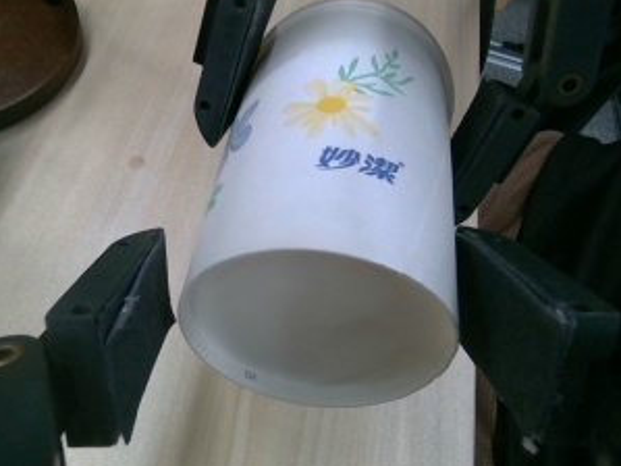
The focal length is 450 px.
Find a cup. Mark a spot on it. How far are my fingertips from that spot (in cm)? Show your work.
Where the fingertips would meet: pixel (304, 259), depth ~ 11.4 cm
Cup: pixel (316, 311), depth ~ 8.3 cm
Forward = object depth - fingertip depth = 8.3 - 11.4 = -3.1 cm
Right of the fingertips ~ 0.0 cm
Down from the fingertips ~ 0.8 cm
Distance = sqrt(forward**2 + right**2 + down**2) = sqrt((-3.1)**2 + 0.0**2 + 0.8**2) = 3.2 cm
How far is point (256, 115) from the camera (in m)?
0.102
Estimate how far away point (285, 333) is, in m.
0.089
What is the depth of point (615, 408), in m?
0.063
